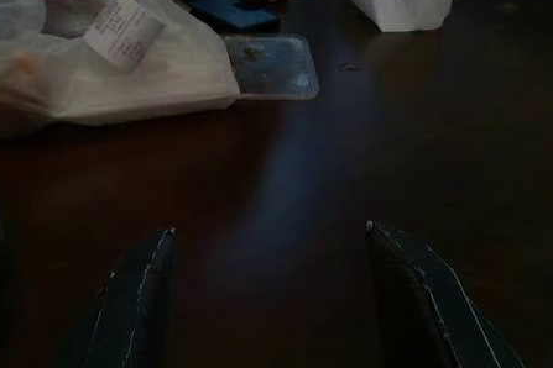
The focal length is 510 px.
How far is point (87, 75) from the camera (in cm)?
43.2
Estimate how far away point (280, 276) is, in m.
0.316
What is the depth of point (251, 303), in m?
0.298
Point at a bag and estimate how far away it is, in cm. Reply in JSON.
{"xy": [10, 14], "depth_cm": 44.6}
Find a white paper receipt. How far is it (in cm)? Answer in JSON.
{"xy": [123, 32], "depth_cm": 41.7}
